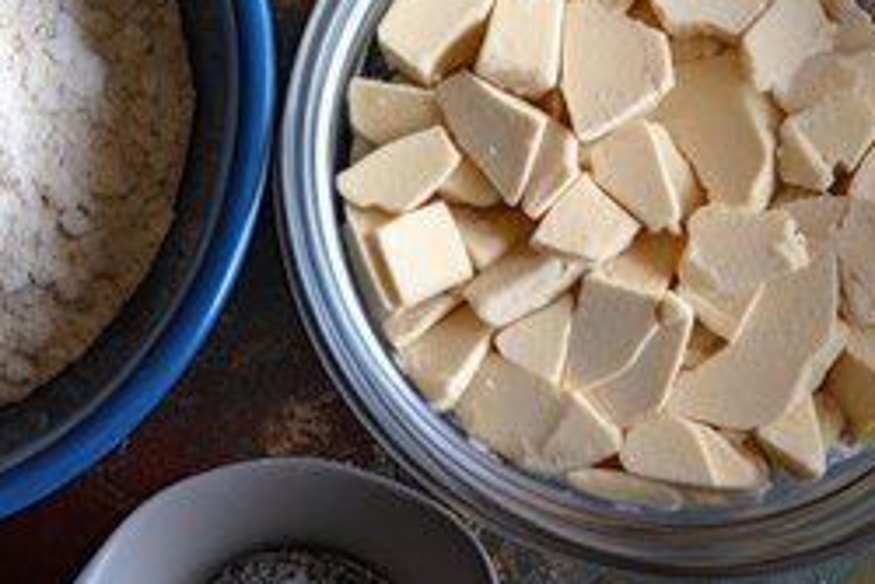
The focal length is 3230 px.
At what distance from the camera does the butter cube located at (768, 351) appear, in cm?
around 63.5 centimetres
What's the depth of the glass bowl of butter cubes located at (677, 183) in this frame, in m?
around 0.638 metres
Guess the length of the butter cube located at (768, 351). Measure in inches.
around 1.6 inches
